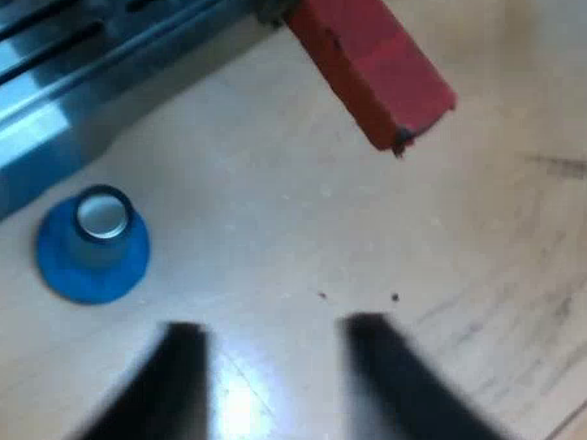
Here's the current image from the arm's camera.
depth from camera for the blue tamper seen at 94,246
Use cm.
About 29.8 cm from the camera.
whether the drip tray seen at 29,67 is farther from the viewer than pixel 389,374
Yep.
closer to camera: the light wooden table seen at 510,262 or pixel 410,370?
Pixel 410,370 sits closer.
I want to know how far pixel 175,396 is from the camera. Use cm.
Pixel 175,396 sits about 9.2 cm away.
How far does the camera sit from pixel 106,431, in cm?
Roughly 8.6 cm from the viewpoint.
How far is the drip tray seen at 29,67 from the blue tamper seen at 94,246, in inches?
I get 3.2 in.
